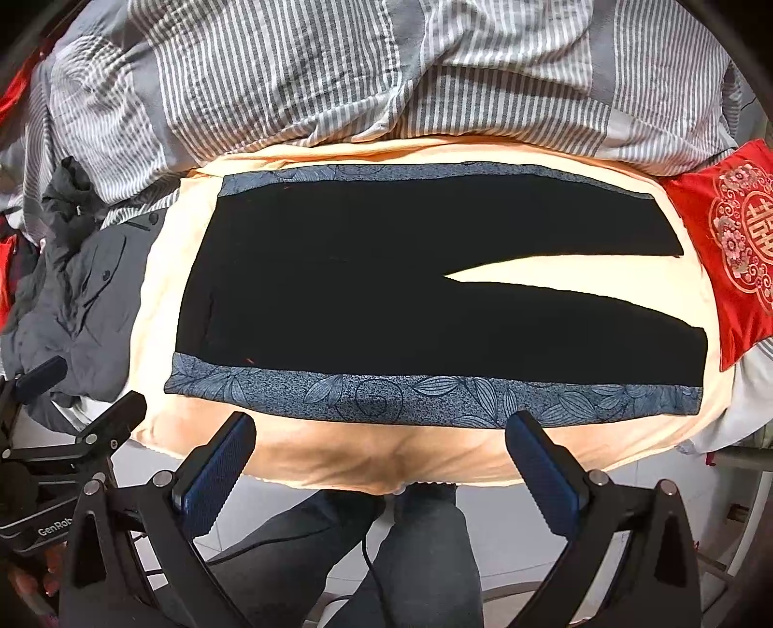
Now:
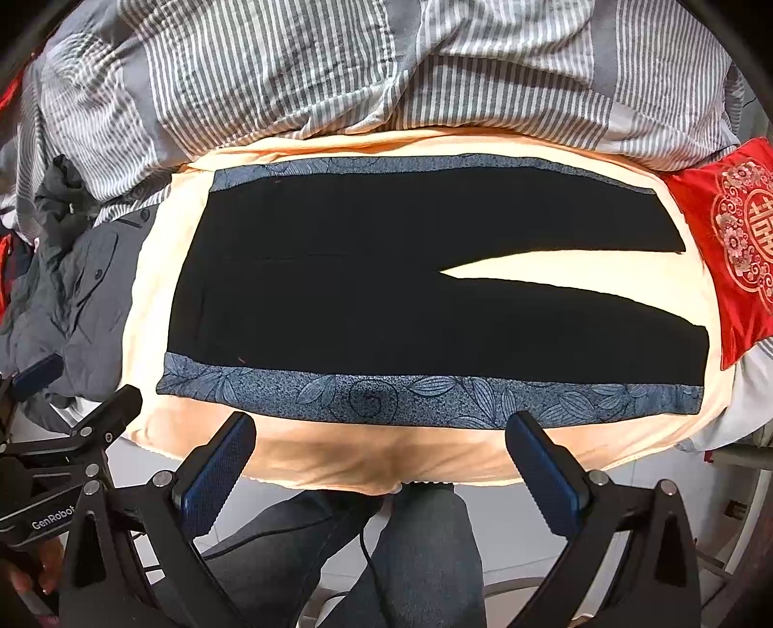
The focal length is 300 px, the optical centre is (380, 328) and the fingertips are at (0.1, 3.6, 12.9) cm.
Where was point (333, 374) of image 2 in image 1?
[340, 374]
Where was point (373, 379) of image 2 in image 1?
[379, 379]
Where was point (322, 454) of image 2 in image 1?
[328, 454]
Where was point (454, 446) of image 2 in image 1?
[458, 445]
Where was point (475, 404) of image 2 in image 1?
[477, 404]
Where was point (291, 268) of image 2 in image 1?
[299, 272]
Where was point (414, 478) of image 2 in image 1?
[418, 478]
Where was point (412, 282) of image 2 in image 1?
[417, 286]
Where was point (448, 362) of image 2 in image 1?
[451, 363]
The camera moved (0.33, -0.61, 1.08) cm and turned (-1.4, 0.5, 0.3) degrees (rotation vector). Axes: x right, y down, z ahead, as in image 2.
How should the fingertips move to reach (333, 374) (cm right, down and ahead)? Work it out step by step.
Match in image 1: (340, 374)
Lens distortion: small
Without the rotation = (340, 374) rotated by (1.4, -0.5, -0.3) degrees = (338, 367)
Parallax in y = 367 − 374 = -7 px, too small to triangulate
Depth by eye ≈ 30.3 cm
Right of the camera ≈ -4.9 cm
Down from the camera ≈ 4.7 cm
Offset = (right, down, depth) − fingertips = (-4.9, 4.7, 30.3) − (0.1, 3.6, 12.9) = (-5.0, 1.1, 17.4) cm
Would the fingertips close on that exact spot? no
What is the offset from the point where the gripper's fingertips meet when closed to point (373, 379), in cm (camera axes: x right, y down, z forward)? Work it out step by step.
Match in image 1: (379, 379)
Lens distortion: small
Without the rotation = (379, 379) rotated by (1.4, -0.5, -0.3) degrees = (377, 372)
Parallax in y = 372 − 379 = -7 px, too small to triangulate
Depth by eye ≈ 29.8 cm
Right of the camera = (x − centre x) × depth / focal length = (373 − 380) × 29.8 / 300 = -0.7 cm
Down from the camera = (y − centre y) × depth / focal length = (379 − 328) × 29.8 / 300 = 5.1 cm
Offset = (right, down, depth) − fingertips = (-0.7, 5.1, 29.8) − (0.1, 3.6, 12.9) = (-0.8, 1.5, 16.9) cm
Would the fingertips close on that exact spot? no
